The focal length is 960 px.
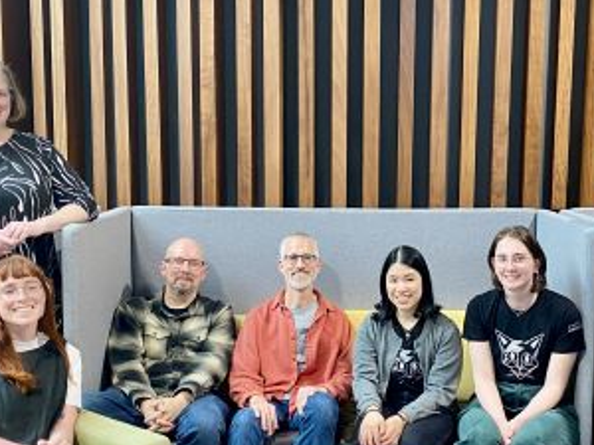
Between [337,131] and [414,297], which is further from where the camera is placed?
[337,131]

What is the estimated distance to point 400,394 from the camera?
10.6 ft

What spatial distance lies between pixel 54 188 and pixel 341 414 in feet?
4.00

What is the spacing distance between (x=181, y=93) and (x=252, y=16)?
1.47ft

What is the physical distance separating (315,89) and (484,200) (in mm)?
896

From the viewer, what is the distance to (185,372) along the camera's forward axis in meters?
3.36

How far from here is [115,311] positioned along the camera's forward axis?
356 centimetres

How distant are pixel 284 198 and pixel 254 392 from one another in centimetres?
131

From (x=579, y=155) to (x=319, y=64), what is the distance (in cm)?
123

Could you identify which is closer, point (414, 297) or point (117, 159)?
point (414, 297)

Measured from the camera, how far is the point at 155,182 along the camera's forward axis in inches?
167

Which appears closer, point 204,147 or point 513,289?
point 513,289

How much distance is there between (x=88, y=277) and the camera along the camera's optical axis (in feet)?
10.8

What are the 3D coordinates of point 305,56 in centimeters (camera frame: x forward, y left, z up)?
(406, -4, 70)

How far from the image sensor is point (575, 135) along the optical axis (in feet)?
13.9

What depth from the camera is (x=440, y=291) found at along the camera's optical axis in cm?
379

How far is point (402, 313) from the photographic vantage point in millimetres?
3288

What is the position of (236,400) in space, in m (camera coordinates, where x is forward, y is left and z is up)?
(3.28, 0.20, -0.61)

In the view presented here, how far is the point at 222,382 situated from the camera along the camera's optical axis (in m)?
3.38

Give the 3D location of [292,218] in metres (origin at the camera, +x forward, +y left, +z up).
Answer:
(3.79, 0.02, 0.01)

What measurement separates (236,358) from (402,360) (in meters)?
0.58
